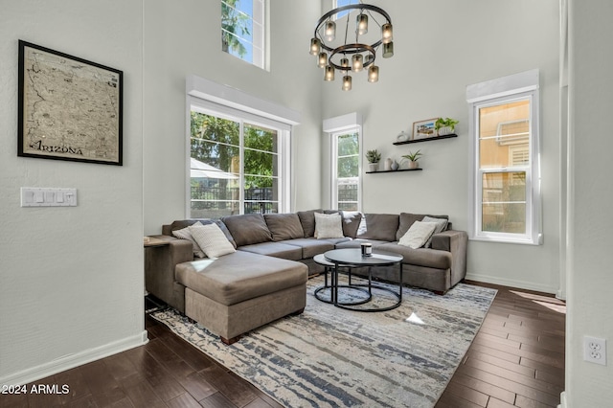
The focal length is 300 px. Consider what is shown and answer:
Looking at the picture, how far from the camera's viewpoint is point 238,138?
457 cm

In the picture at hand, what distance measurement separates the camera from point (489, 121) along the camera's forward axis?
4039mm

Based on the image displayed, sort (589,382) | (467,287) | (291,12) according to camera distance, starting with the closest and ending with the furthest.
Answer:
(589,382), (467,287), (291,12)

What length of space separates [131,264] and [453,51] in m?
4.82

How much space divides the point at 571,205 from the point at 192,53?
13.9ft

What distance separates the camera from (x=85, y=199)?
6.72 feet

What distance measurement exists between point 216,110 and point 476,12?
12.6 ft

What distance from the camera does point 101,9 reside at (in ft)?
6.81

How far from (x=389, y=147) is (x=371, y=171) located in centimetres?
49

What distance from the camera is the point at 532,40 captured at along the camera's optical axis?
12.0 ft

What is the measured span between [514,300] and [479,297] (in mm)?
351

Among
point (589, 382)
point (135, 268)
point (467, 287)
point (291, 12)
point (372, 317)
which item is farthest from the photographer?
point (291, 12)

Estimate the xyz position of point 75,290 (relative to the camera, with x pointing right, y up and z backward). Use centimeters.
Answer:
(-156, -59, -200)

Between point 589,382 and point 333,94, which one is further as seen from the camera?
point 333,94

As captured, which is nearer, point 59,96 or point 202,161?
point 59,96

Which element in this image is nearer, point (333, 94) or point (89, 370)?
point (89, 370)

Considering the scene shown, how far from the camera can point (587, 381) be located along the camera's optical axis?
134 cm

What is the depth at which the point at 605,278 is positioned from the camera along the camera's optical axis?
4.27 ft

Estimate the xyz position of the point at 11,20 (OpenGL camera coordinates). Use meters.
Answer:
(-1.74, 1.08, -1.74)

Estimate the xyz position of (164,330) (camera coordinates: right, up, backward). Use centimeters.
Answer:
(-120, -107, -250)

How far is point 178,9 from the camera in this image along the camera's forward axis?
3.75 m

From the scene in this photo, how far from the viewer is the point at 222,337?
2275 millimetres

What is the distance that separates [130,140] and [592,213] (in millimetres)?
2831
